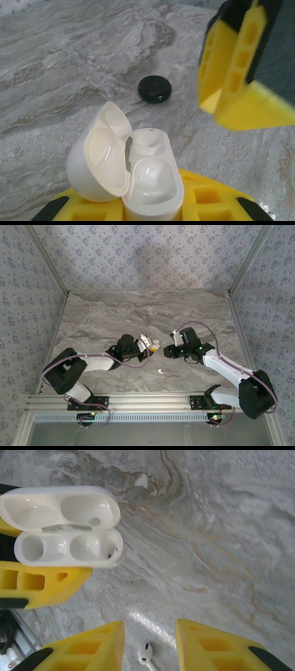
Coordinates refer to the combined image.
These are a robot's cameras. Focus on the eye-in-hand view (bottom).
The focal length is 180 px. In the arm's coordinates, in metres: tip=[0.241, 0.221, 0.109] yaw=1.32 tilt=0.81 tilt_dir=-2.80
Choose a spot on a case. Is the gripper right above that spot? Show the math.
Case: pixel (68, 546)
Going straight down, the gripper lands at: (199, 613)
Offset right in the image ≈ -0.028 m
Offset up in the image ≈ 0.041 m
Image right, in the arm's axes = (cos(yaw), sin(yaw)) = (cos(1.32), sin(1.32)) = (0.248, 0.969)
Image up, in the arm's axes = (-sin(yaw), cos(yaw)) = (-0.969, 0.248)
Move = offset right × image right + offset up × image up = -0.028 × (0.248, 0.969) + 0.041 × (-0.969, 0.248) = (-0.047, -0.017) m
Target = tip + move = (0.241, 0.221) + (-0.047, -0.017) = (0.194, 0.204) m
Distance to move = √((-0.047)² + (-0.017)²) = 0.050 m
Lined up (within 0.02 m)? 0.050 ≥ 0.02, so no
